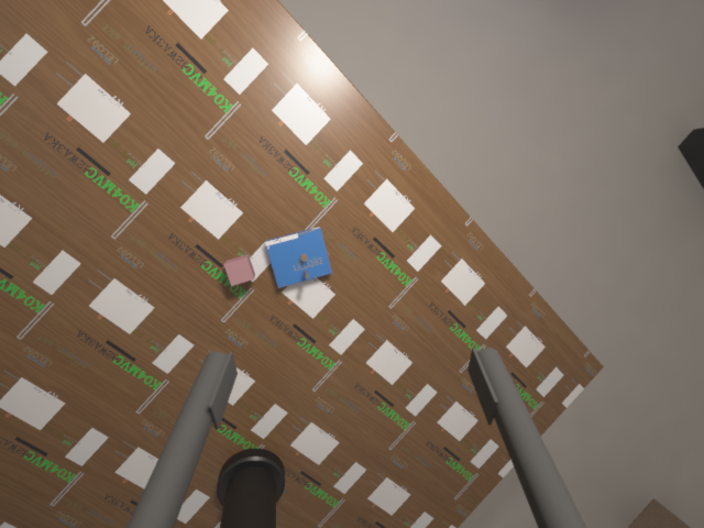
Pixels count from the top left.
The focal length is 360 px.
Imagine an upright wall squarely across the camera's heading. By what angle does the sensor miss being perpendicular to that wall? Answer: 16°
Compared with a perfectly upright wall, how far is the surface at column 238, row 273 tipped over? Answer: 90°
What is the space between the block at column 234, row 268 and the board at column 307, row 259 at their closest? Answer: 1 inch
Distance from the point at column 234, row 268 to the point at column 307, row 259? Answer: 3 inches
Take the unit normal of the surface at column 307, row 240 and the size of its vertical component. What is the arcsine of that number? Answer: 90°
